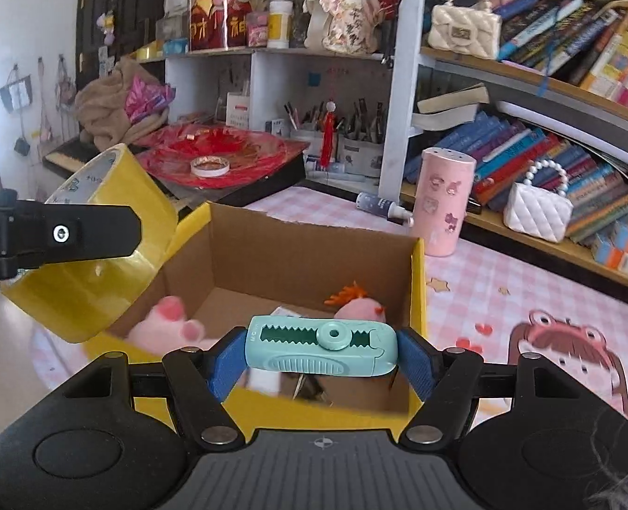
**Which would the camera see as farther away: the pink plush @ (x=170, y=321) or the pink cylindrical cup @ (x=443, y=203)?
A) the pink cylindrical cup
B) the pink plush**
A

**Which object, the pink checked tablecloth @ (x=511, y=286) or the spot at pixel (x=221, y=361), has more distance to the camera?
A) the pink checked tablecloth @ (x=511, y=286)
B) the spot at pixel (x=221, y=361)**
A

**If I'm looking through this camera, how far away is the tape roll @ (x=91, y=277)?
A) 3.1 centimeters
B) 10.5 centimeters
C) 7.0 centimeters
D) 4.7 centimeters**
B

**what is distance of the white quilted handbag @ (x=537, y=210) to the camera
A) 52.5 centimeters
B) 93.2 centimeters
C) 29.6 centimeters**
A

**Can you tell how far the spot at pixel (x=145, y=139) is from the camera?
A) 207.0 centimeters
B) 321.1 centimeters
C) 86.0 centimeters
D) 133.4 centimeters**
C

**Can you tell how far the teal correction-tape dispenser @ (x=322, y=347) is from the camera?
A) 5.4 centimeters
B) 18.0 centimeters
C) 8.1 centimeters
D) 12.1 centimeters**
D

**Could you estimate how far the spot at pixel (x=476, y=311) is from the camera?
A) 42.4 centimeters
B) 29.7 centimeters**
A

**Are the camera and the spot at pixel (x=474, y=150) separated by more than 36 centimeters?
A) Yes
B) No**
A

